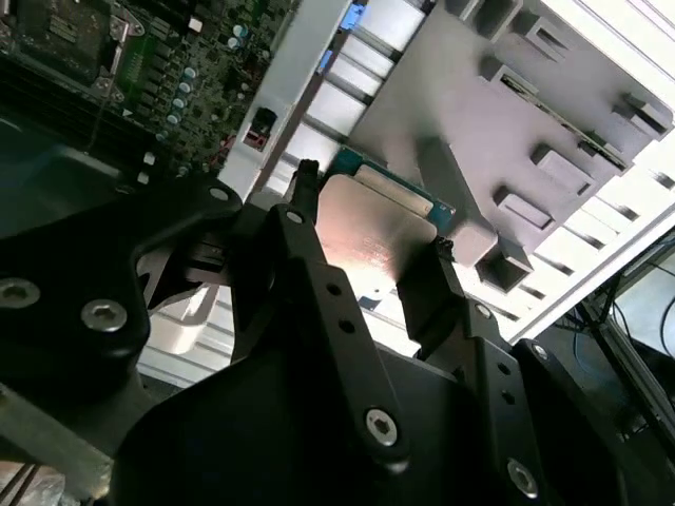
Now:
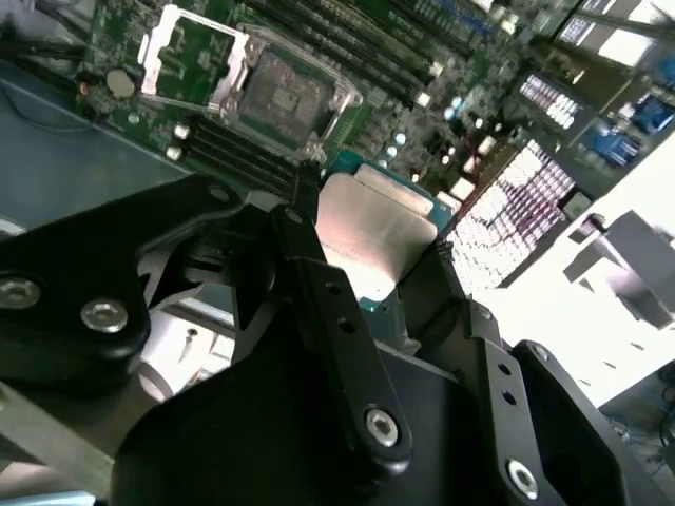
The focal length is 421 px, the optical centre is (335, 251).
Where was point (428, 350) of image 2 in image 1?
on the gripper
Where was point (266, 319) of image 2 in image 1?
on the gripper
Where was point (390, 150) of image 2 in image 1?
[182, 86]
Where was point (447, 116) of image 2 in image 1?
[232, 46]
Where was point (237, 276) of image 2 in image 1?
on the gripper
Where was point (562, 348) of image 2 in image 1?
hidden
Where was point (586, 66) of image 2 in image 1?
out of view
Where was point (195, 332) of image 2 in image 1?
hidden
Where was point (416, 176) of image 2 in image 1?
[217, 116]
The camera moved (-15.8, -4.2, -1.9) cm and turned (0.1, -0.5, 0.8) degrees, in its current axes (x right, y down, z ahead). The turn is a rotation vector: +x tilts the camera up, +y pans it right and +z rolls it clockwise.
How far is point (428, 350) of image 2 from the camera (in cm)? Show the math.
Same point in image 1: it moves with the camera, so can't triangulate
Estimated depth ≈ 12.1 cm
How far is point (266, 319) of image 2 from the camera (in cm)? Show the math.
Same point in image 1: it moves with the camera, so can't triangulate
Estimated depth ≈ 9.2 cm
